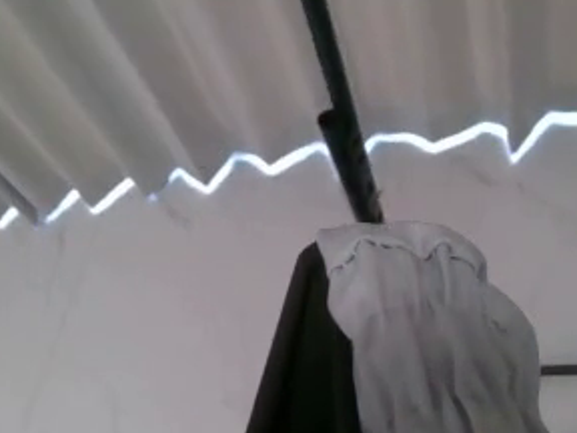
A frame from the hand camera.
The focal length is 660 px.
Q1. Please determine whether the point at (149, 397) is closer to the camera than the point at (173, 205).
A1. Yep.

Q2. When you look at this picture and think about how far things are from the camera, which would you say is nearer, the point at (253, 333) or the point at (137, 185)?
A2. The point at (253, 333).

Q3. Give the depth of the point at (473, 157) relative to the camera. Give it in metres.
A3. Roughly 1.55 m.

Q4. How far does the camera sit from the point at (81, 207)? Give it in metres.
A4. Roughly 1.85 m.

Q5. how far away is the point at (137, 185) from the point at (149, 397)
Give it in metres.
A5. Roughly 0.63 m.

Q6. Work out how far the point at (391, 83) is from the camera's viewpoint. Give it in metres.
A6. Roughly 1.52 m.

